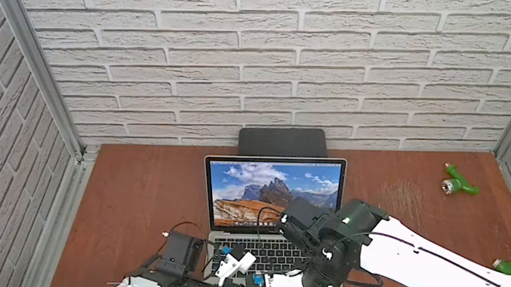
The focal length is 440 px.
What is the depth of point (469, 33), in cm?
100.0
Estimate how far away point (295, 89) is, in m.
1.12
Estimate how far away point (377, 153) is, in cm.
124.5
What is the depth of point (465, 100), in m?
1.15
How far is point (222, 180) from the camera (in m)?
0.96
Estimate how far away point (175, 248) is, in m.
0.74
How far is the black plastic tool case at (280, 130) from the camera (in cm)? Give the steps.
Opposite edges: (238, 131), (323, 128)
Physical span ≈ 23.1 cm
Span in pixels = √((323 − 238)² + (131 − 128)²) = 85 px
Depth = focal length × physical span / span in pixels = 440 × 23.1 / 85 = 119.6 cm
